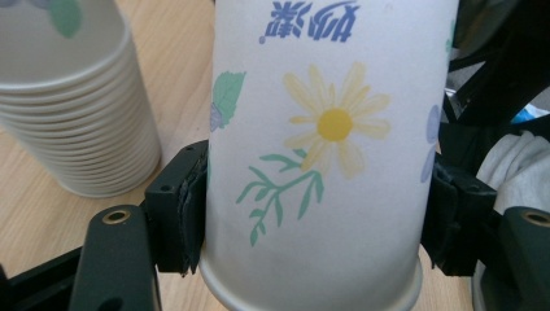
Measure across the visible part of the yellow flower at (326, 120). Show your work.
Physical size ≈ 1.9 cm
Edges: (290, 121), (380, 119)
Size in pixels = sqrt((380 - 290)^2 + (121 - 119)^2) = 90 px
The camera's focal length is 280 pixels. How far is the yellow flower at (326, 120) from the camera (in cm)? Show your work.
Distance from the camera = focal length * physical size / size in pixels = 280 * 1.9 / 90 = 5.9 cm
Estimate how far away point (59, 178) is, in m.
0.176
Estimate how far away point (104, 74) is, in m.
0.130
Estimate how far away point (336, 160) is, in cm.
6.0
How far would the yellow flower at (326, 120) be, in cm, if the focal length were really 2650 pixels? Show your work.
Distance from the camera = focal length * physical size / size in pixels = 2650 * 1.9 / 90 = 55.9 cm
